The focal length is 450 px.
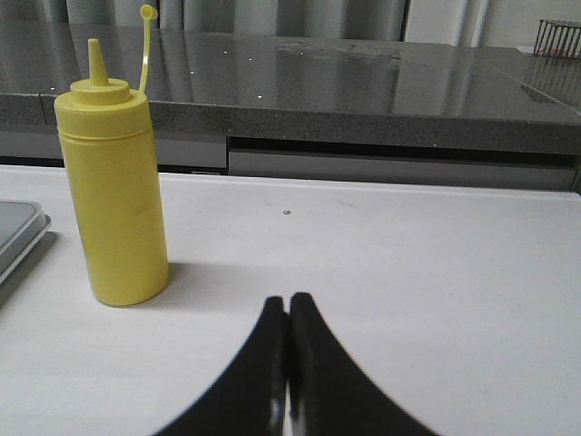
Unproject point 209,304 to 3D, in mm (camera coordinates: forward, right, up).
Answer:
(369, -65, -80)

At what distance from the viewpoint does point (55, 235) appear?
45.2cm

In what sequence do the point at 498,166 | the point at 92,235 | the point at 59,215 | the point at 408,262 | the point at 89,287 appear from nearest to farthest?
1. the point at 92,235
2. the point at 89,287
3. the point at 408,262
4. the point at 59,215
5. the point at 498,166

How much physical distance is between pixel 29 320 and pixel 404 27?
1.014 meters

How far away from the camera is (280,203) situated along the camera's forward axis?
1.743 ft

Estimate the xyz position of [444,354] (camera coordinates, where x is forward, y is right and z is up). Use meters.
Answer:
(0.333, 0.116, -0.109)

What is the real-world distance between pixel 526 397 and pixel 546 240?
0.235 meters

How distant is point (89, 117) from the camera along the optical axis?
0.945 ft

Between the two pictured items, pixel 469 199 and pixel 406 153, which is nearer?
pixel 469 199

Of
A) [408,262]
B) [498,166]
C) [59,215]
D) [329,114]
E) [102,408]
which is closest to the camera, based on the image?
[102,408]

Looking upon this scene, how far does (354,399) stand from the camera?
69mm

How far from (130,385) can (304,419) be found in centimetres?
26.0

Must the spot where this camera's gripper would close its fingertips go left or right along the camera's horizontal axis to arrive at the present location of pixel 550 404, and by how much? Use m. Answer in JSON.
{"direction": "right", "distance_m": 0.171}

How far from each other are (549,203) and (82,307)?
0.535 meters

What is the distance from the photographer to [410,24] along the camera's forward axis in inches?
41.84

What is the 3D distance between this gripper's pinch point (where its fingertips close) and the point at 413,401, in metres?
0.218

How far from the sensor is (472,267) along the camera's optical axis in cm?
43.3

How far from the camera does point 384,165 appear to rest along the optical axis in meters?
0.592

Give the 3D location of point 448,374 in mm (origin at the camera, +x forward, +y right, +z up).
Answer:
(316, 112, -117)

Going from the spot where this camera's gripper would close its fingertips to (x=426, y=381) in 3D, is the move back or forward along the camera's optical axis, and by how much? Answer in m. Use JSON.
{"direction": "forward", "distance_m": 0.193}

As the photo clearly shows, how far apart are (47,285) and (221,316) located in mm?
154

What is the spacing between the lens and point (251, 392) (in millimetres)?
71

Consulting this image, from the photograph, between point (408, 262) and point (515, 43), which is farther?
point (515, 43)

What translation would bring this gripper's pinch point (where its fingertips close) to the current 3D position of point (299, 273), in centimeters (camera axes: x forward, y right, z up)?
(29.5, 0.8, -2.9)

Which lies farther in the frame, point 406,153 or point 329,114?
point 406,153

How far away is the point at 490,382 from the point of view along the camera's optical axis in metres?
0.311
